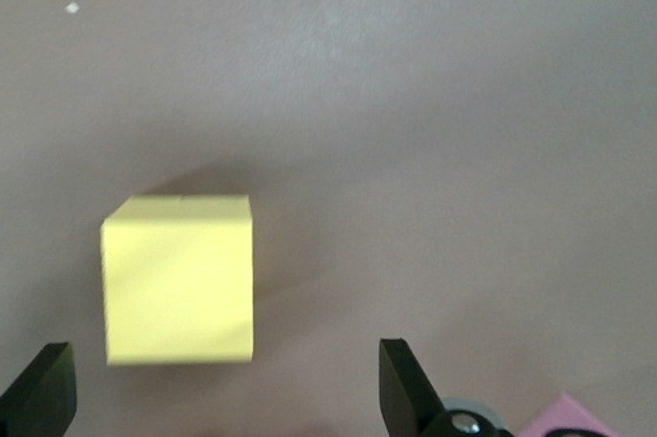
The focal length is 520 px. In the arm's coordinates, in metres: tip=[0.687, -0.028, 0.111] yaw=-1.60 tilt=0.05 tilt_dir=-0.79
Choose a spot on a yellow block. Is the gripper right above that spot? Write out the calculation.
Yellow block: at (176, 252)
Where the gripper would land: (231, 287)
Gap right in the image ≈ -0.023 m
Gap up in the image ≈ 0.015 m
Image right, in the arm's axes = (cos(yaw), sin(yaw)) = (cos(-1.60), sin(-1.60)) = (-0.029, -1.000)
Image up, in the arm's axes = (-sin(yaw), cos(yaw)) = (1.000, -0.029)
Move = gap right × image right + gap up × image up = -0.023 × (-0.029, -1.000) + 0.015 × (1.000, -0.029) = (0.016, 0.023) m
New position = tip + move = (0.687, -0.028) + (0.016, 0.023) = (0.703, -0.005) m
Distance to move = √(0.016² + 0.023²) = 0.028 m
Lined up (within 0.02 m)? 0.028 ≥ 0.02, so no
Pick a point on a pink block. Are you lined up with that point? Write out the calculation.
Pink block: at (565, 413)
Where the gripper would land: (231, 287)
Gap right in the image ≈ 0.185 m
Gap up in the image ≈ -0.094 m
Image right, in the arm's axes = (cos(yaw), sin(yaw)) = (cos(-1.60), sin(-1.60)) = (-0.029, -1.000)
Image up, in the arm's axes = (-sin(yaw), cos(yaw)) = (1.000, -0.029)
Move = gap right × image right + gap up × image up = 0.185 × (-0.029, -1.000) + (-0.094) × (1.000, -0.029) = (-0.099, -0.182) m
New position = tip + move = (0.687, -0.028) + (-0.099, -0.182) = (0.588, -0.210) m
Distance to move = √((-0.099)² + (-0.182)²) = 0.207 m
Lined up (within 0.02 m)? 0.207 ≥ 0.02, so no
